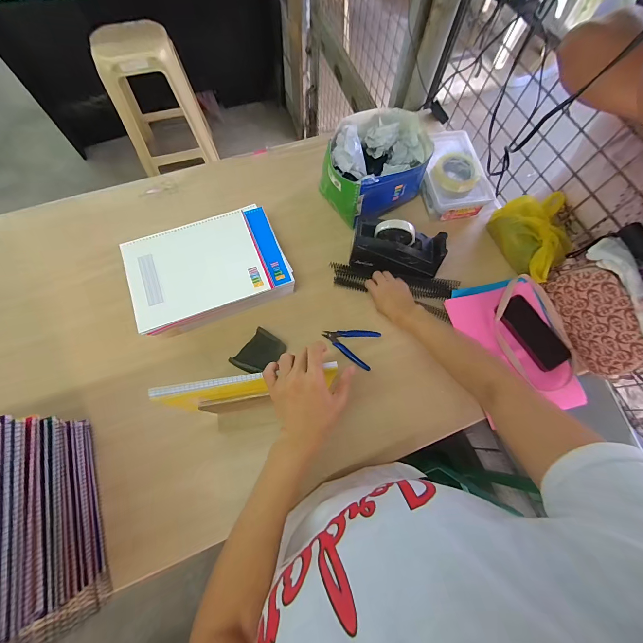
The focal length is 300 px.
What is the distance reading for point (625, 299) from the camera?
0.555 metres

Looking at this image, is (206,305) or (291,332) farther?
(291,332)

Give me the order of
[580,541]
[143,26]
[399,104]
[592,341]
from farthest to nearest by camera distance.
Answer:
1. [143,26]
2. [399,104]
3. [592,341]
4. [580,541]

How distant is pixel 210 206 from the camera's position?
78.2 centimetres

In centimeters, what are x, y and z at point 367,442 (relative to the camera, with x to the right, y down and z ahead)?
(9.5, 24.8, 61.0)

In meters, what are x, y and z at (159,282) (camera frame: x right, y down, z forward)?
(-0.318, -0.076, 0.585)

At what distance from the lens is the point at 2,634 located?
0.335 metres

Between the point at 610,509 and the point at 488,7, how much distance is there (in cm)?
101.5

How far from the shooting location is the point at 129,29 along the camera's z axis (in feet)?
5.047

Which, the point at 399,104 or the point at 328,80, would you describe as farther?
the point at 328,80

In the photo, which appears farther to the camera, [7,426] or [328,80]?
[328,80]

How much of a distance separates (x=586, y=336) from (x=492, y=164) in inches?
20.10

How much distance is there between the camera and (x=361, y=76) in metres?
1.237

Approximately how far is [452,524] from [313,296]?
0.530 meters

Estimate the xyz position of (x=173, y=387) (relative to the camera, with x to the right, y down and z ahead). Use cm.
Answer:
(-19.9, 8.9, 40.1)

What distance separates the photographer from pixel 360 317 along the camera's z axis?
674mm

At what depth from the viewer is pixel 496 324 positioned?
674mm

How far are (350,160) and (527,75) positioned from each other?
1.439ft

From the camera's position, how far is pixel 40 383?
27.50 inches

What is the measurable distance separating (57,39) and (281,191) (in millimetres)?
2006

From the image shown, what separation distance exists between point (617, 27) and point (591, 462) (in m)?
0.646

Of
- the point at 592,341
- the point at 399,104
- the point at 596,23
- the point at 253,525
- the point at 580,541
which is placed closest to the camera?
the point at 580,541

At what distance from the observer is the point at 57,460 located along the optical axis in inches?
18.45
